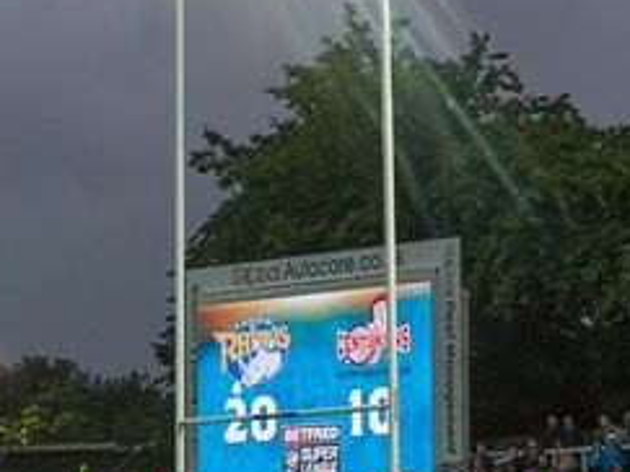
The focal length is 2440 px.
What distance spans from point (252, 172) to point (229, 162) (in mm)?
1435

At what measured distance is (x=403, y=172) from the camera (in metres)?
62.0

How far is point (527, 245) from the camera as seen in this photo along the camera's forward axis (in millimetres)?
59649

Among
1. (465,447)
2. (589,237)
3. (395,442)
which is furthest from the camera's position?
(589,237)

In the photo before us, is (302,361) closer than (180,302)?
No

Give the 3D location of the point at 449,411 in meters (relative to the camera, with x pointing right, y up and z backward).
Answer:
(2.41, -3.13, -43.80)

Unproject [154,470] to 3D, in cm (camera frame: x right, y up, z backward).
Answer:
(-466, -680, -7079)

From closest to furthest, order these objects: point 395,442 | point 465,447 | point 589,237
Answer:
point 395,442, point 465,447, point 589,237

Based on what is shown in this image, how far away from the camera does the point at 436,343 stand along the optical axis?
4390 centimetres

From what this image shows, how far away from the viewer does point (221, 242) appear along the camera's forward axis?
2536 inches

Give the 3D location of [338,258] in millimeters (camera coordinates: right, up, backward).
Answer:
(441, -417, -46247)

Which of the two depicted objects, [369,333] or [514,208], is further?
[514,208]

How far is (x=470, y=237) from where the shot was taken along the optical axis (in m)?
61.3

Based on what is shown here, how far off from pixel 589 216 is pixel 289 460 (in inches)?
616

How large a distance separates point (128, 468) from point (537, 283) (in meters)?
19.2

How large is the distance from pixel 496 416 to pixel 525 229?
6092 millimetres

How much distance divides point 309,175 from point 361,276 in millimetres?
18067

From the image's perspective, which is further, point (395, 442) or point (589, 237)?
point (589, 237)

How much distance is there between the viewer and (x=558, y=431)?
46.7m

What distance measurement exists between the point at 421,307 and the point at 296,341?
3.48 meters

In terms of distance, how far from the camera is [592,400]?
62.4m

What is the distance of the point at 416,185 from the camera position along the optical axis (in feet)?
204

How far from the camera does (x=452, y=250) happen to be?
144ft
